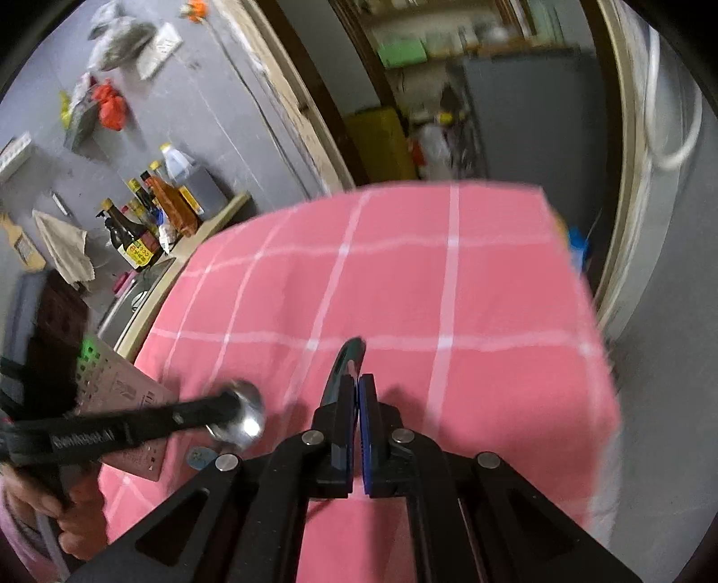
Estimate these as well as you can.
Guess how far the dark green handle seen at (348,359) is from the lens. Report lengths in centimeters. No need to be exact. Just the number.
19

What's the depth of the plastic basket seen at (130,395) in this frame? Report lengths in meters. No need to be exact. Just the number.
0.19

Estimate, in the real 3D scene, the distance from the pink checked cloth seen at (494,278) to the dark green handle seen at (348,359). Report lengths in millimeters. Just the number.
124

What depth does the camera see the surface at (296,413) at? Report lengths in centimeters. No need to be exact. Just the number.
19

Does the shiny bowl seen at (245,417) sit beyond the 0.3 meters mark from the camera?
No.

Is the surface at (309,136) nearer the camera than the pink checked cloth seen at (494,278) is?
No.

